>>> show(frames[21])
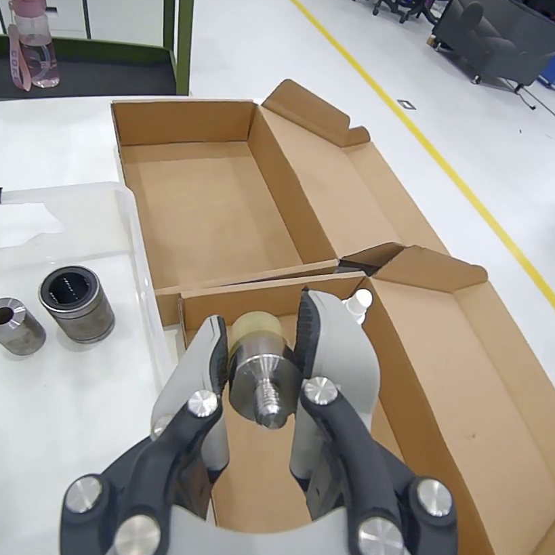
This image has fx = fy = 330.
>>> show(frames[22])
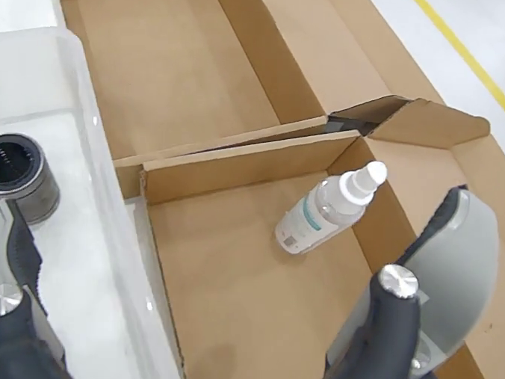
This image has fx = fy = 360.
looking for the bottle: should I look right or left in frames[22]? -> right
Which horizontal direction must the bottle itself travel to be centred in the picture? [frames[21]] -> right
